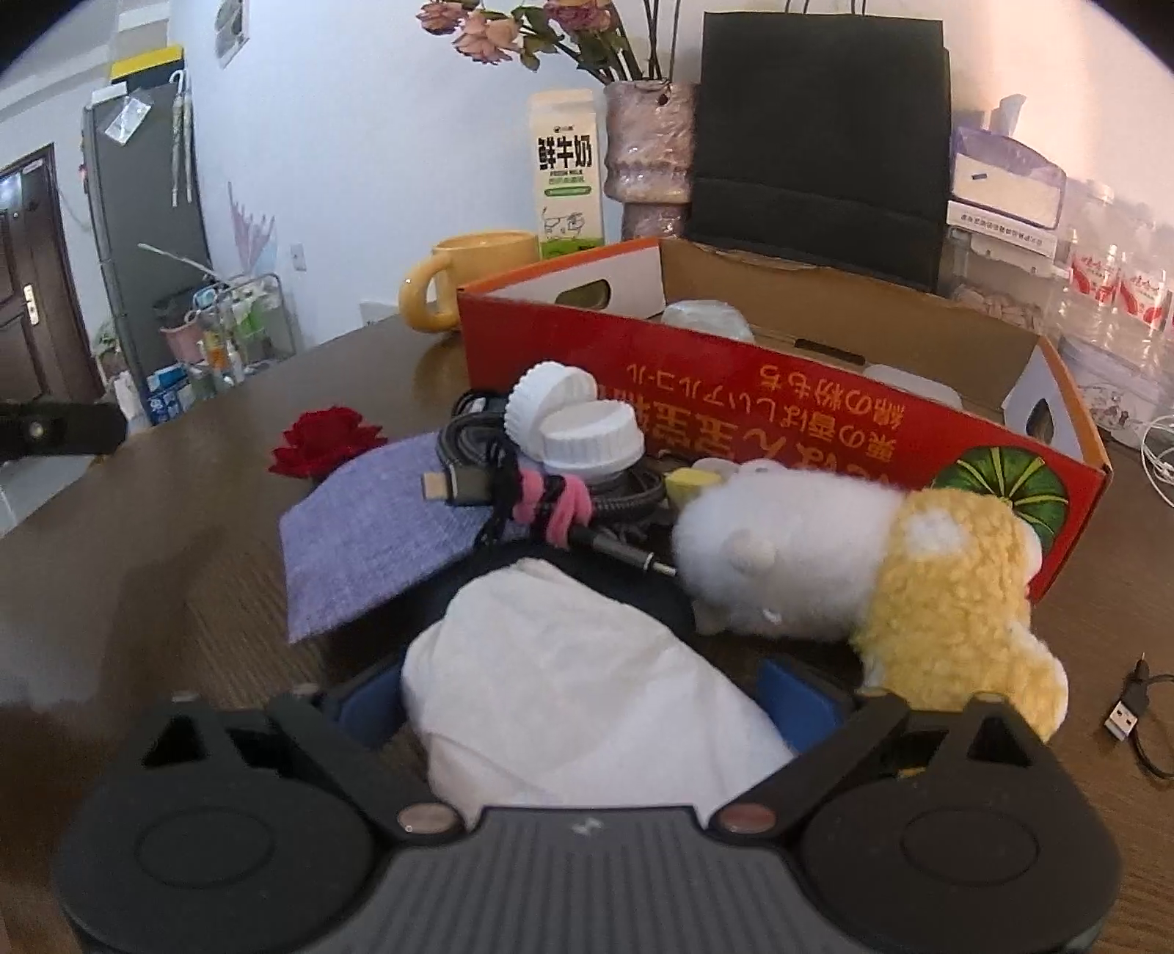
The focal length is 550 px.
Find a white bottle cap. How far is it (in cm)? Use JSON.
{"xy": [593, 442], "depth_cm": 19.9}
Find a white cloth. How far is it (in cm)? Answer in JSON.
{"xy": [544, 690], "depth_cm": 10.8}
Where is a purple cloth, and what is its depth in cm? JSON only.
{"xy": [365, 538], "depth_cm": 18.1}
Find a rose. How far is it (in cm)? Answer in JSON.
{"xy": [328, 439], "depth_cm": 24.4}
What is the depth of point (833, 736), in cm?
7.2
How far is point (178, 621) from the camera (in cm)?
18.7
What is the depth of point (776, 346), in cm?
39.9
